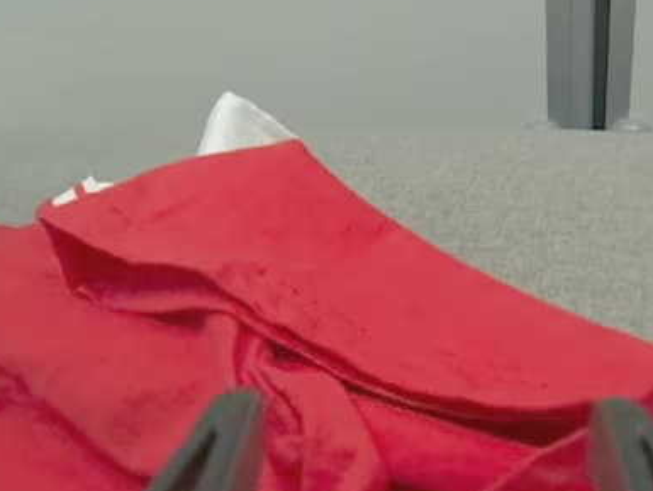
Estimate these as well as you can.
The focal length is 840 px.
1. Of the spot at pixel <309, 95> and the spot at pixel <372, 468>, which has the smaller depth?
The spot at pixel <372, 468> sits closer.
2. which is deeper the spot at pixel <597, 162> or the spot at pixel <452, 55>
The farther one is the spot at pixel <452, 55>.
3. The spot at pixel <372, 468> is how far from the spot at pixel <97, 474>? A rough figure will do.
It's about 3 inches.
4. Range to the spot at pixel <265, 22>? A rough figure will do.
Roughly 28 inches.
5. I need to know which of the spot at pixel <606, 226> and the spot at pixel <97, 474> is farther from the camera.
The spot at pixel <606, 226> is further away.
